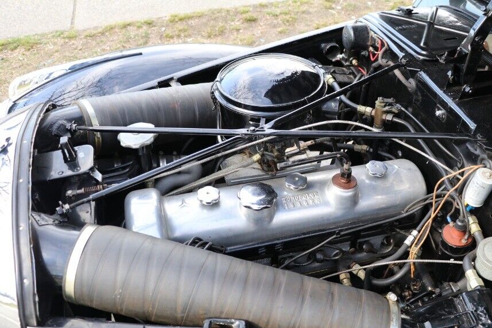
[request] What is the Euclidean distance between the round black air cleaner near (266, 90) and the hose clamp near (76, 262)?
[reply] 0.60 metres
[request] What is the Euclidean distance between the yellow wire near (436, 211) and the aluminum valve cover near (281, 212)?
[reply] 0.35 metres
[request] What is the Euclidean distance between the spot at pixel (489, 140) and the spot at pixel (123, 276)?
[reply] 0.83 metres
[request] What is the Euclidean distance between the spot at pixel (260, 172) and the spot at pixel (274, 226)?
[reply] 0.17 metres
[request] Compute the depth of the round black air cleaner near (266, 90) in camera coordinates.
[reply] 1.60 metres
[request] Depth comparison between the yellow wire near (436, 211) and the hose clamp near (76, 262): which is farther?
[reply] The yellow wire
